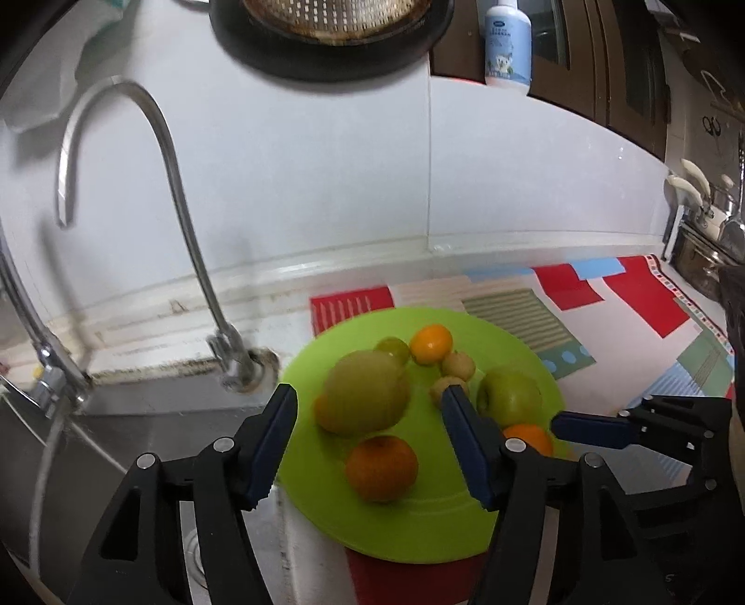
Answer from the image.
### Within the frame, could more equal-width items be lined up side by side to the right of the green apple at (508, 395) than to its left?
No

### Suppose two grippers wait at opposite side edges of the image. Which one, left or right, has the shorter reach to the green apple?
Right

